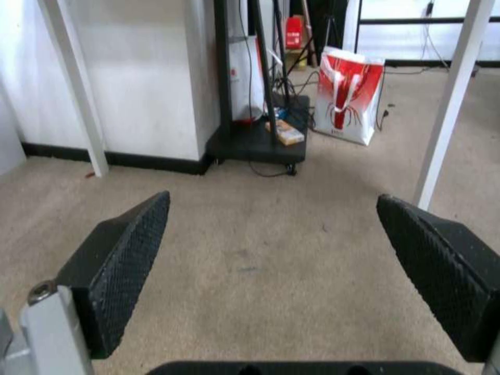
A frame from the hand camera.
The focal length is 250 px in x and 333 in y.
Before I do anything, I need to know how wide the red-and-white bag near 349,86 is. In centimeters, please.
about 27.2 cm
